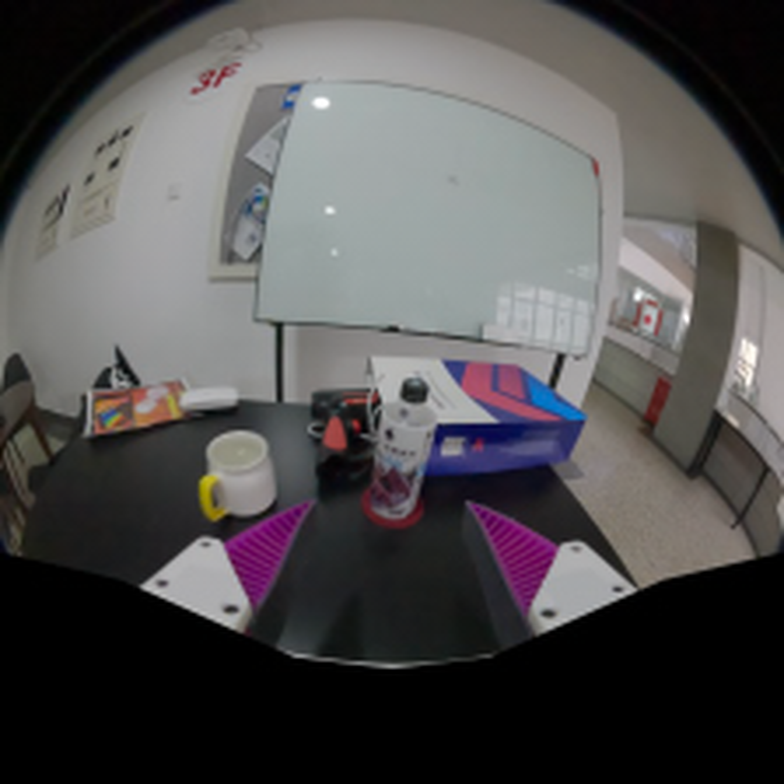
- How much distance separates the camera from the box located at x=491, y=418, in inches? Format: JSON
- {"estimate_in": 19.5}
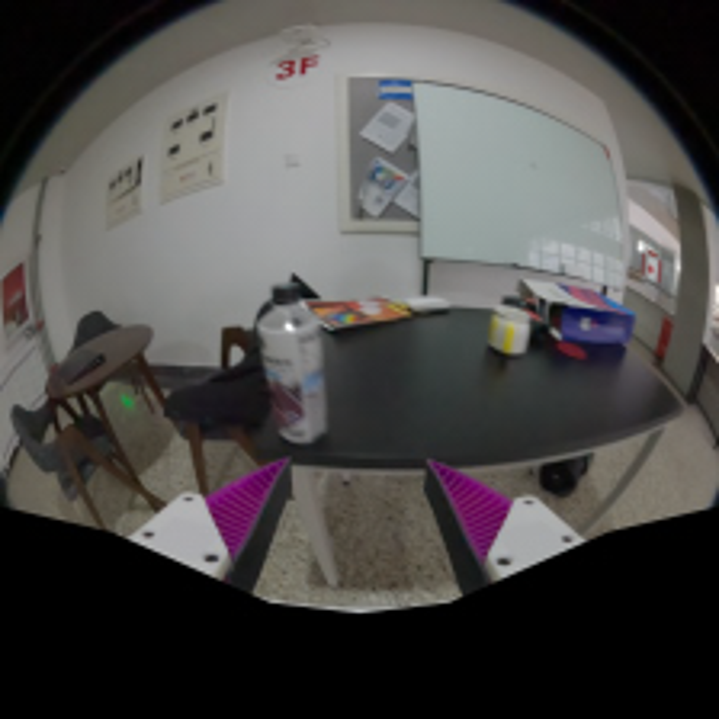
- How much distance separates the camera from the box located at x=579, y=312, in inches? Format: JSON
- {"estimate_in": 23.2}
